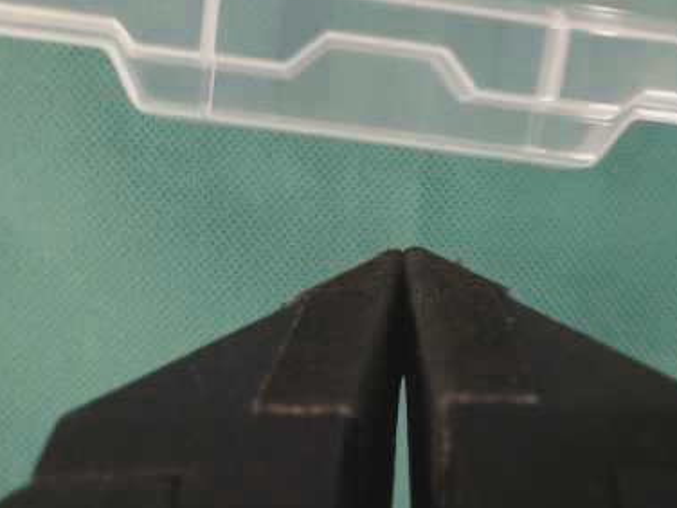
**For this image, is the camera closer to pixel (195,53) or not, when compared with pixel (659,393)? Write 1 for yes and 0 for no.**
0

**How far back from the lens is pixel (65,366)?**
235 millimeters

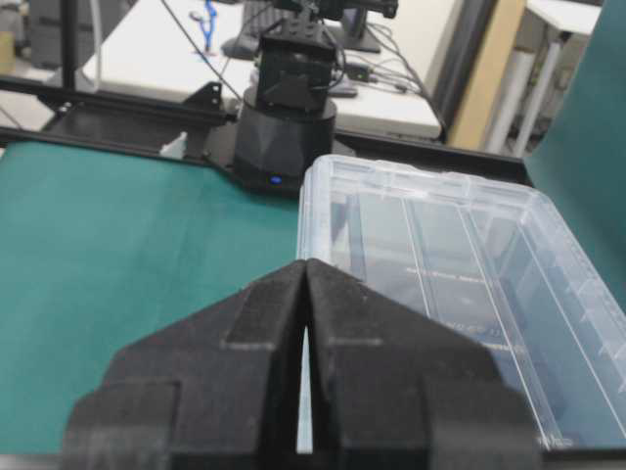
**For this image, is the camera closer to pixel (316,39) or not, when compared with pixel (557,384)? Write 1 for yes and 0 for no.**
0

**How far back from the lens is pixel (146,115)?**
933 millimeters

